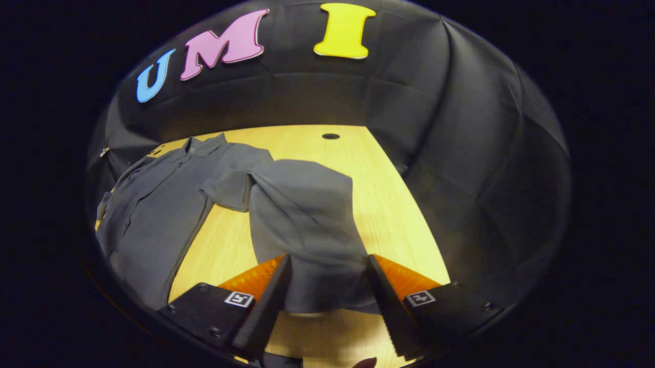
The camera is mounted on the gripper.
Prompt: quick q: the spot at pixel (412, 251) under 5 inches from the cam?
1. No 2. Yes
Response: 1

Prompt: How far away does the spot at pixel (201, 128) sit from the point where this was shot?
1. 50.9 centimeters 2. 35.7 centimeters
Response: 1

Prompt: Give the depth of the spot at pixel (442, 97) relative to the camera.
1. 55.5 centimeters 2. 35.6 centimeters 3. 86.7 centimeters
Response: 2

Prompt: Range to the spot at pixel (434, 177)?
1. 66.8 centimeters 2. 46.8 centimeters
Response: 2

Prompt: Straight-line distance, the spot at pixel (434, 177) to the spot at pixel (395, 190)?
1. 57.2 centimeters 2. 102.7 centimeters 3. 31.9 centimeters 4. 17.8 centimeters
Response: 3

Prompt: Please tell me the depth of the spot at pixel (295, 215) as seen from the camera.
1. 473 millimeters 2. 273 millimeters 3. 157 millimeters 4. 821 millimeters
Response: 3

